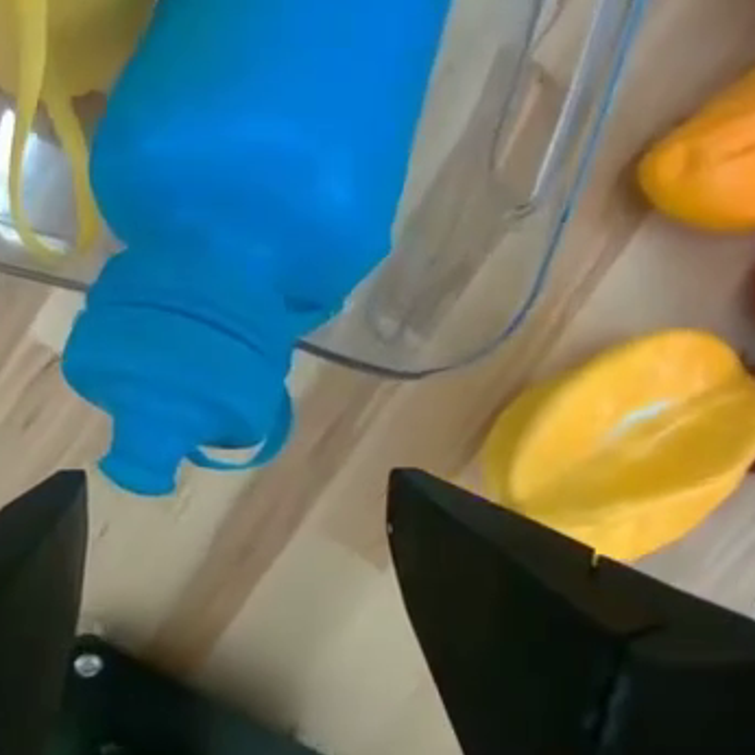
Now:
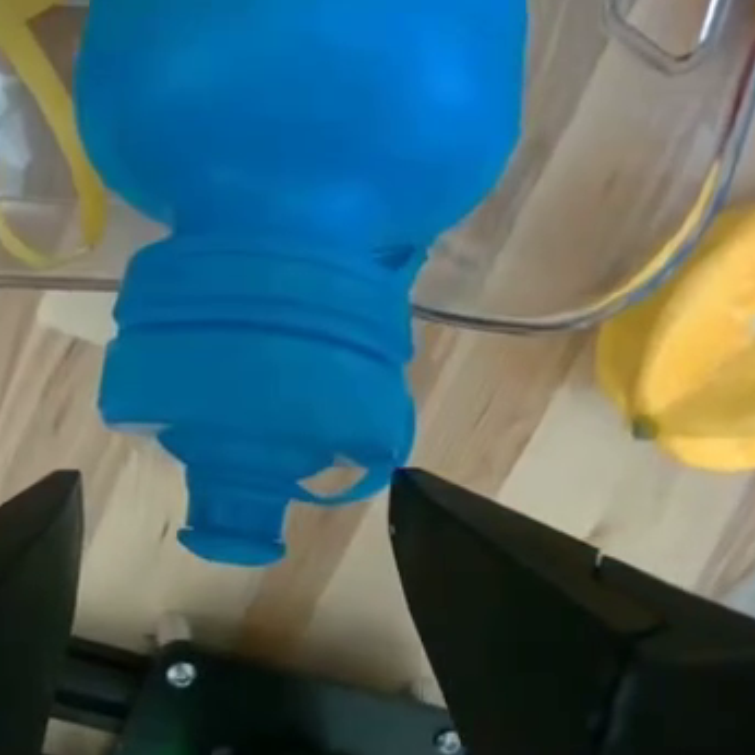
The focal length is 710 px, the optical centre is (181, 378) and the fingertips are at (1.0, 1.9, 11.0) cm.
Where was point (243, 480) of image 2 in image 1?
[159, 428]
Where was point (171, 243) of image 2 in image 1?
[140, 258]
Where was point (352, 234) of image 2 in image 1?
[263, 277]
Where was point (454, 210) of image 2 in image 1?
[346, 280]
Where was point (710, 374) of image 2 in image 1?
[566, 472]
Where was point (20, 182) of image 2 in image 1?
[41, 212]
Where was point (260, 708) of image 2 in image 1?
[154, 715]
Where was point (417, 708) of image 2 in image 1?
[301, 750]
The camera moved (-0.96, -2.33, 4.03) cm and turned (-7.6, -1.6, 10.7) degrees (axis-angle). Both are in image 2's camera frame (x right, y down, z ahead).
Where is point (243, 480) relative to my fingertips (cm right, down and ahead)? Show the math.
Match in image 1: (159, 428)
Lens distortion: small
With the camera's turn undone = (159, 428) rotated by (7.6, 1.6, -10.7) degrees = (180, 336)
Shift in y = 336 - 480 = -144 px
Pixels from centre = 336 - 378 = -42 px
Depth = (focal length * move down - pixels from centre * move ahead) / shift = (710 * (-2.33) - (-42) * 4.03) / (-144) = (-1654.3 - (-169.26)) / (-144) = -1485.04 / (-144) = 10.3 cm
Right of the camera = (x - centre x) * depth / focal length = (243 - 181) * 10.3 / 710 = 0.9 cm
Down from the camera = (y - centre y) * depth / focal length = (480 - 378) * 10.3 / 710 = 1.5 cm
From the fingertips = (right, down, depth) - fingertips = (0.9, 1.5, 10.3) - (1.0, 1.9, 11.0) = (-0.1, -0.4, -0.7) cm
Between the fingers? yes
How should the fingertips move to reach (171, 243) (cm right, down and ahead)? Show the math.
Match in image 1: (140, 258)
Lens distortion: small
With the camera's turn undone = (140, 258) rotated by (7.6, 1.6, -10.7) degrees = (128, 167)
Shift in y = 167 - 243 = -76 px
Pixels from centre = 167 - 378 = -211 px
Depth = (focal length * move down - pixels from centre * move ahead) / shift = (710 * (-2.33) - (-211) * 4.03) / (-76) = (-1654.3 - (-850.33)) / (-76) = -803.97 / (-76) = 10.6 cm
Right of the camera = (x - centre x) * depth / focal length = (171 - 181) * 10.6 / 710 = -0.1 cm
Down from the camera = (y - centre y) * depth / focal length = (243 - 378) * 10.6 / 710 = -2.0 cm
From the fingertips = (right, down, depth) - fingertips = (-0.1, -2.0, 10.6) - (1.0, 1.9, 11.0) = (-1.1, -3.9, -0.4) cm
Between the fingers? no
